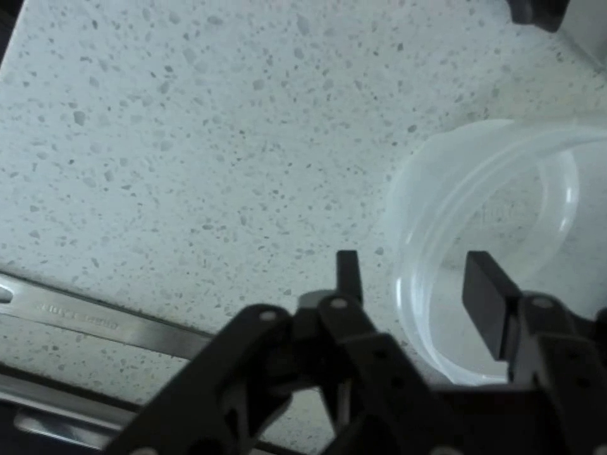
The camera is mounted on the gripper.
The camera is separated from the surface at (226,43) by 184 millimeters.
Taking depth into account, the speckled pale counter seen at (202,158) and the surface at (226,43) are 48 millimeters apart.
Measured from the camera, the speckled pale counter seen at (202,158) is 202 millimeters away.
Relative to the camera, the surface at (303,64) sits at a depth of 190 millimeters.
For the surface at (243,166) versus the surface at (294,340), the deeper object is the surface at (243,166).
In terms of distance to the camera, between the surface at (9,122) and the surface at (88,368) the larger belongs to the surface at (88,368).
Along the camera's viewing axis, the surface at (100,289) is 223 millimeters out.
